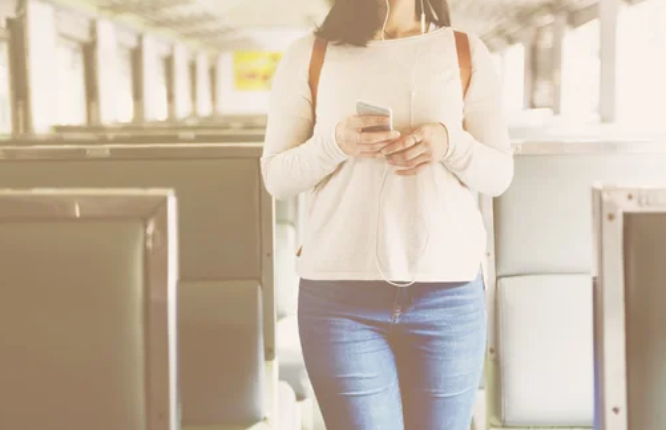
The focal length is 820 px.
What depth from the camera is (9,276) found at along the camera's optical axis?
1172 millimetres

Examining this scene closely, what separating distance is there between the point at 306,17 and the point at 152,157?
72.2 ft

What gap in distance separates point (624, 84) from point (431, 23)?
9.28 meters

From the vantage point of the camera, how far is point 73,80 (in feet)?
41.7

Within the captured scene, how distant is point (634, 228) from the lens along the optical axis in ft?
4.00

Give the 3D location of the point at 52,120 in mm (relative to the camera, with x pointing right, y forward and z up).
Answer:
(-3865, 11232, 1309)

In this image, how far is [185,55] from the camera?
21944mm

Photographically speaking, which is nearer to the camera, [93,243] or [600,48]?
[93,243]

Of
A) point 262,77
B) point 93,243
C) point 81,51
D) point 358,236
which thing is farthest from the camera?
point 262,77

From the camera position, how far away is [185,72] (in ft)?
71.5

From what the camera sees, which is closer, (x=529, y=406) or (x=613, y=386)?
(x=613, y=386)

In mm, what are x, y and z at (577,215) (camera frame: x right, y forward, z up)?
(785, 2651, -2)

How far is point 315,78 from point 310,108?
0.07 m

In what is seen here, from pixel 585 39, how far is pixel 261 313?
10.7m

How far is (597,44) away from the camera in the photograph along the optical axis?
36.2ft

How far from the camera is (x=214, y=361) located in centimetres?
259

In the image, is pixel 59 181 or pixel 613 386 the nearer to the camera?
pixel 613 386

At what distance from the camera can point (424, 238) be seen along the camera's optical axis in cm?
154

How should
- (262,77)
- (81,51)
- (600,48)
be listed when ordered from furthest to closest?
(262,77) → (81,51) → (600,48)

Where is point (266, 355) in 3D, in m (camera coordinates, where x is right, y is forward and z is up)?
(-0.22, 2.75, -0.47)

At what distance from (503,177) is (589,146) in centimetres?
116

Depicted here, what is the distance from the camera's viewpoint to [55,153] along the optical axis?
2736mm

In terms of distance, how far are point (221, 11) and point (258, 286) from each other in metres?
18.5
